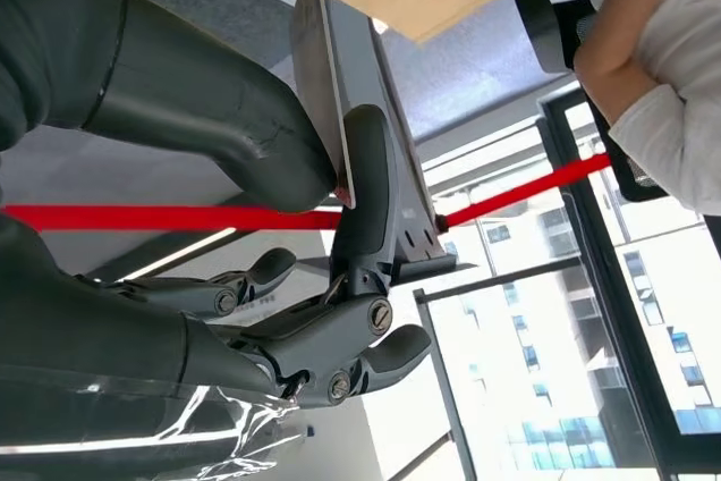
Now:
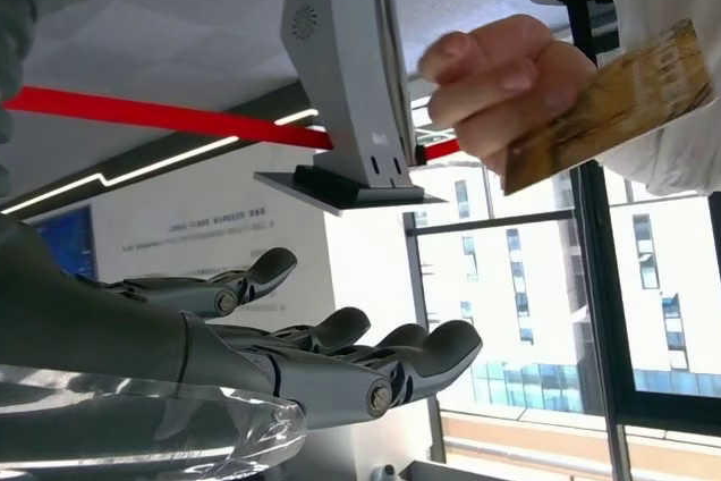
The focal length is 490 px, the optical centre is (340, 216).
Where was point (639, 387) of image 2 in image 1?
[680, 429]
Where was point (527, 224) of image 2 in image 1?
[530, 276]
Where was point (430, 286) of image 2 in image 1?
[444, 352]
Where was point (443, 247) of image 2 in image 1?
[449, 310]
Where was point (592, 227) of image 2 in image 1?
[600, 267]
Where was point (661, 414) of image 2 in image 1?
[709, 456]
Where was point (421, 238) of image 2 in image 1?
[431, 304]
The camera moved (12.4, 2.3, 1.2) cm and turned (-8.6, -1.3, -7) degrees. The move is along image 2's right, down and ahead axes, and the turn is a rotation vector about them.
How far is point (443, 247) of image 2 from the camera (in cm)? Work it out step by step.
Match in image 1: (449, 310)
Lens distortion: small
With the camera's turn undone = (449, 310) rotated by (8.6, 1.3, 7) degrees = (451, 249)
Disparity in x = 451 - 443 = 8 px, too small to triangulate
Depth by eye: about 406.9 cm
